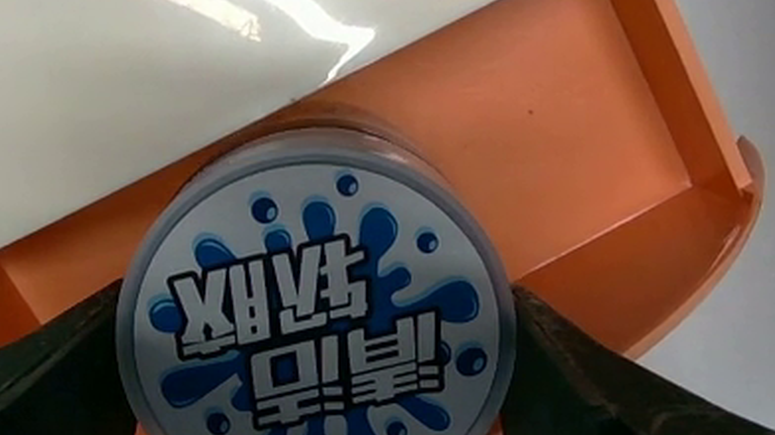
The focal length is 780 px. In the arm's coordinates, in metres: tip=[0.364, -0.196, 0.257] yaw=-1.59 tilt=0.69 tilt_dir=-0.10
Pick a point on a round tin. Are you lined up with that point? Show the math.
Round tin: at (317, 301)
Going straight down, the gripper lands at: (321, 302)
Error right in the picture ≈ -0.001 m
Error up in the picture ≈ 0.009 m
Picture right, in the arm's axes = (cos(yaw), sin(yaw)) = (cos(-1.59), sin(-1.59)) = (-0.019, -1.000)
Picture up, in the arm's axes = (-sin(yaw), cos(yaw)) = (1.000, -0.019)
Move = error right × picture right + error up × picture up = -0.001 × (-0.019, -1.000) + 0.009 × (1.000, -0.019) = (0.009, 0.001) m
New position = tip + move = (0.364, -0.196) + (0.009, 0.001) = (0.373, -0.195) m
Length of the move = √(0.009² + 0.001²) = 0.009 m
Lined up (within 0.02 m)? 0.009 < 0.02, so yes
